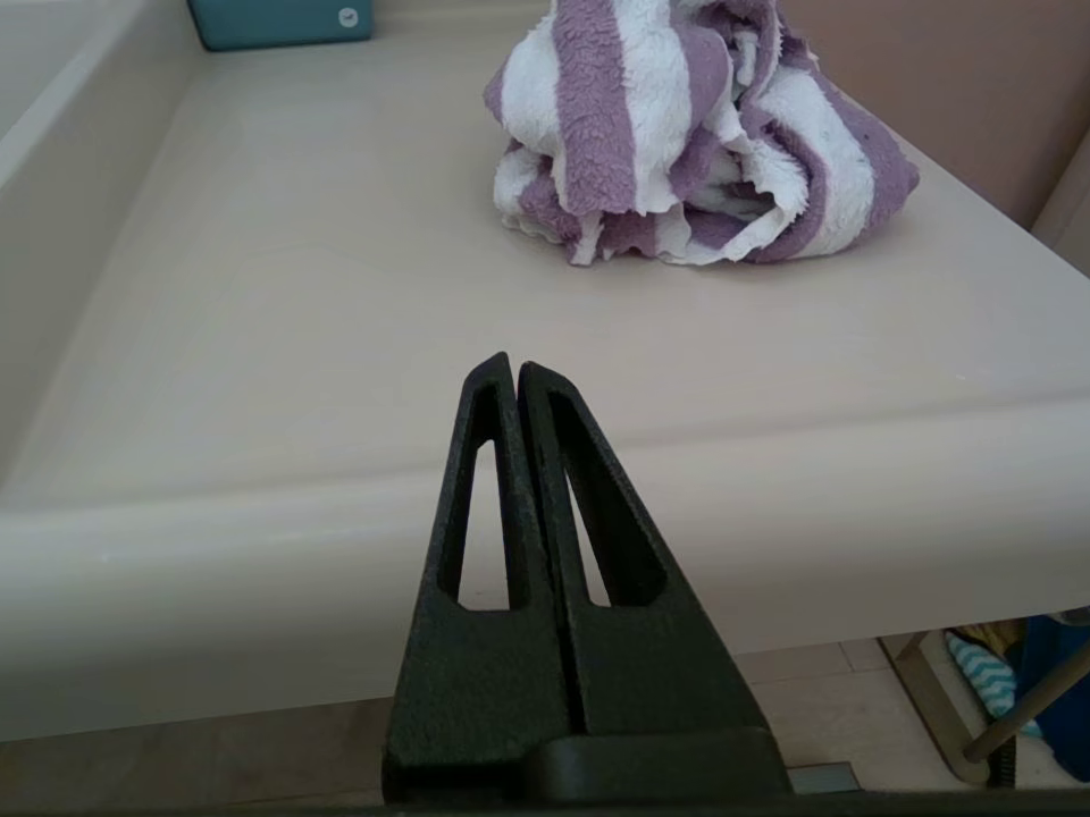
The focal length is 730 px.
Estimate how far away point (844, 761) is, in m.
0.862
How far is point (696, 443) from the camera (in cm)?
20.1
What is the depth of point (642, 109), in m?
0.232
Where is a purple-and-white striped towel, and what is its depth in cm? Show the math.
Pixel: (695, 157)
Endpoints: (508, 132), (888, 132)
Span in the image = 888 - 508 = 380 px
Real span ≈ 13.7 cm
Depth = focal length × real span / span in the image = 730 × 13.7 / 380 = 26.3 cm
